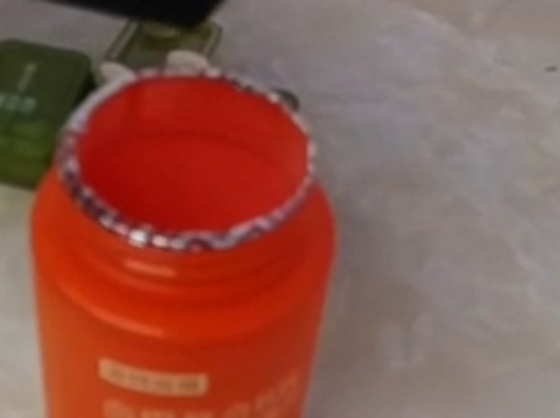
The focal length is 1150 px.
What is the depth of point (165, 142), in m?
0.198
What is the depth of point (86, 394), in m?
0.194
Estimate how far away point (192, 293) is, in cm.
17.7
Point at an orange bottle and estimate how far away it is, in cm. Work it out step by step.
Location: (210, 394)
Opposite edges: (39, 320), (320, 320)
Apparent size = 320 - 39 = 281 px
True size ~ 4.8 cm
Depth = focal length * true size / apparent size = 1150 * 4.8 / 281 = 19.6 cm
